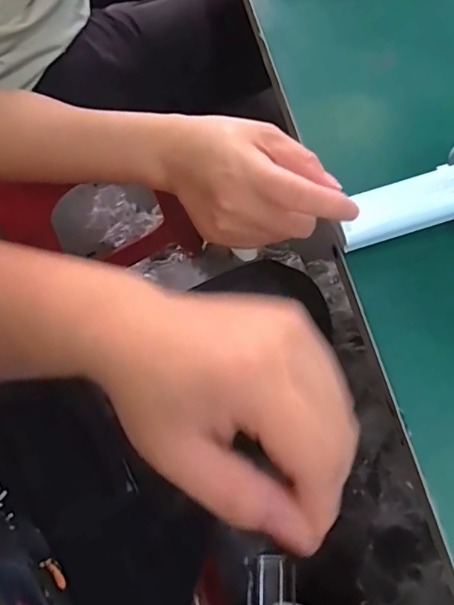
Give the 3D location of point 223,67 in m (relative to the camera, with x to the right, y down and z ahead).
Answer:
(-0.004, -0.273, 0.556)

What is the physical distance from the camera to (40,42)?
514 millimetres

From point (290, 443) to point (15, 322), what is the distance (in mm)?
201

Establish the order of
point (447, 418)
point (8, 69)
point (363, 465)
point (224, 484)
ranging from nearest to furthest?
point (224, 484) → point (447, 418) → point (8, 69) → point (363, 465)

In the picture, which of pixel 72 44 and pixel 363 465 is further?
pixel 363 465

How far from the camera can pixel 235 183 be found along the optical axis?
29.7cm

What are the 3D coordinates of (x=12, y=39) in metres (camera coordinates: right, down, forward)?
(-0.213, -0.263, 0.487)

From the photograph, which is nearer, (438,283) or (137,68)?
(438,283)

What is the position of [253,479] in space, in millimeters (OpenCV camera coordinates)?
(11, 70, 208)

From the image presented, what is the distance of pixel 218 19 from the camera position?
1.789 feet

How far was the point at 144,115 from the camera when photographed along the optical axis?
1.177ft

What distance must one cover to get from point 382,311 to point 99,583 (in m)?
0.326

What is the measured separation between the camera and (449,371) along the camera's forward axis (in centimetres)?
45.3

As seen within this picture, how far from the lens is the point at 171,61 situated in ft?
1.837

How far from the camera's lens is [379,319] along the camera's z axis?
1.571 feet

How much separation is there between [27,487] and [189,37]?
0.487 metres

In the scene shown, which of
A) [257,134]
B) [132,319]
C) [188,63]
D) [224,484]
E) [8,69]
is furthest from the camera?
[188,63]

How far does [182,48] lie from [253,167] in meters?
0.350

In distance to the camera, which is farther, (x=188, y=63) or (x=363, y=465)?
(x=363, y=465)

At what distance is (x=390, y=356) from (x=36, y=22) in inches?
19.16

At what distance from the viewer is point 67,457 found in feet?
1.471

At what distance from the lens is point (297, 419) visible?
0.632 feet

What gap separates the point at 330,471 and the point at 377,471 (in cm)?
84.8
